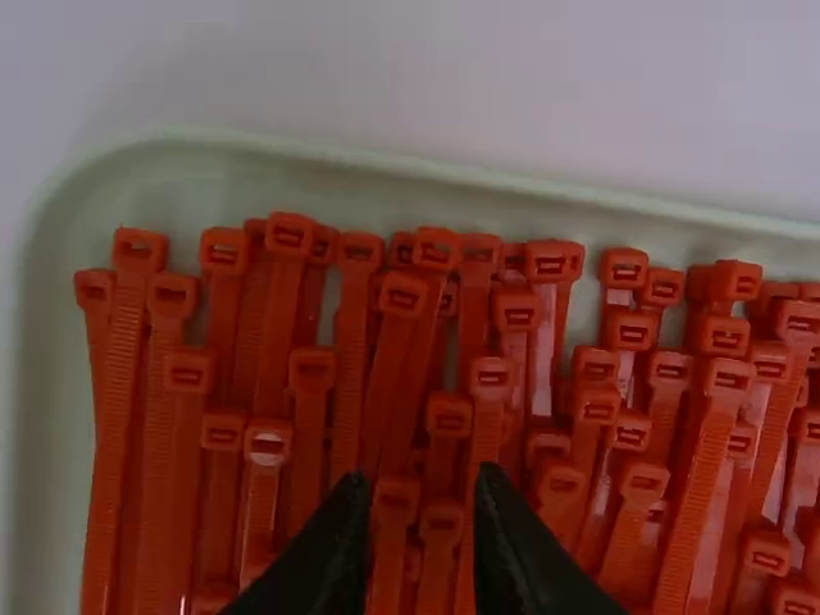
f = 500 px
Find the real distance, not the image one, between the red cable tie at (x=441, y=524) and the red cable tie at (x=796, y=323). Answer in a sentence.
My estimate is 90 mm.

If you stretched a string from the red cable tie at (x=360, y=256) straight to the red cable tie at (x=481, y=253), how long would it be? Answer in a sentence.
It's about 25 mm.

